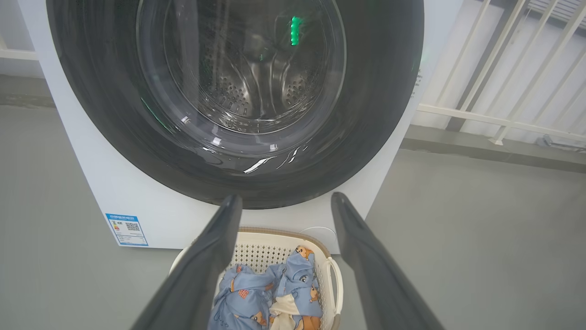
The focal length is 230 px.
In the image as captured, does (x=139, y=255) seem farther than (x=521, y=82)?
No

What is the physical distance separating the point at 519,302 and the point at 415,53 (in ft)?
2.487

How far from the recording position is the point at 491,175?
1172 millimetres

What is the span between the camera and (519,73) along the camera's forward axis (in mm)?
1127

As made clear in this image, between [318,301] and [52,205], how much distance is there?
77.3 cm

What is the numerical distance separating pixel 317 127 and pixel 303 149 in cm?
4.5

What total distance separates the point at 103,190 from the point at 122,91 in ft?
0.752

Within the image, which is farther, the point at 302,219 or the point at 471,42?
the point at 471,42

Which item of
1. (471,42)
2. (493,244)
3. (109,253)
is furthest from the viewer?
(471,42)

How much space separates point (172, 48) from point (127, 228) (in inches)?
15.86

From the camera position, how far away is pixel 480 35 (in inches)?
43.51

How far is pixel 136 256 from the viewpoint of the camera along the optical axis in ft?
1.758

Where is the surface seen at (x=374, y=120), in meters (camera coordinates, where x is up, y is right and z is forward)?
(0.062, 0.128, 0.346)

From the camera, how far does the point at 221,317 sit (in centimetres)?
43.0

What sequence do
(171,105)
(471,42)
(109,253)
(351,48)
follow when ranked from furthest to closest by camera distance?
(471,42) → (109,253) → (171,105) → (351,48)

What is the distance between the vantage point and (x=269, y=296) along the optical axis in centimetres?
46.7

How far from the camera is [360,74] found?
0.325 m

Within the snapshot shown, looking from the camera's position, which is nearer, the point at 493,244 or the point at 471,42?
the point at 493,244

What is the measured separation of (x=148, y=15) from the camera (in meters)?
0.294

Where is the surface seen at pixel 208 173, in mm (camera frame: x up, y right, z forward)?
(-23, -144, 394)

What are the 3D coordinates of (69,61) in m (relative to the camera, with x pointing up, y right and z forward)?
(0.131, -0.292, 0.282)

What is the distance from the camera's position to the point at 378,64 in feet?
1.011

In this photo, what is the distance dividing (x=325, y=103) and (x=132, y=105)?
300mm
